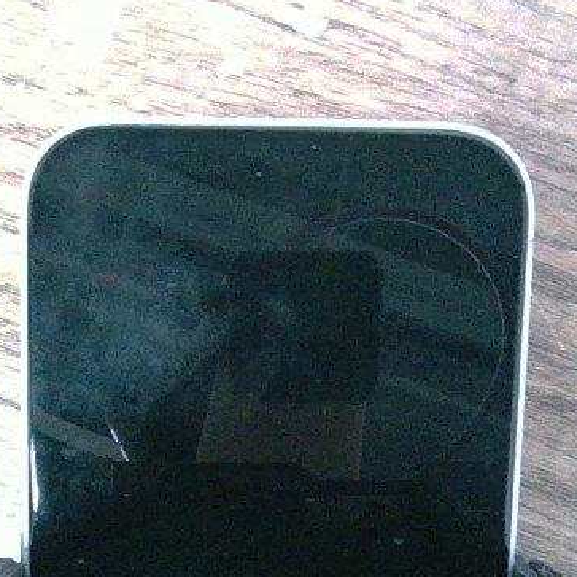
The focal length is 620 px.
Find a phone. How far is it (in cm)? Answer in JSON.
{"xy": [275, 348], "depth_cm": 8.8}
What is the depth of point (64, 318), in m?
0.087
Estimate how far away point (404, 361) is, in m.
0.088
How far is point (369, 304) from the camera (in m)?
0.087
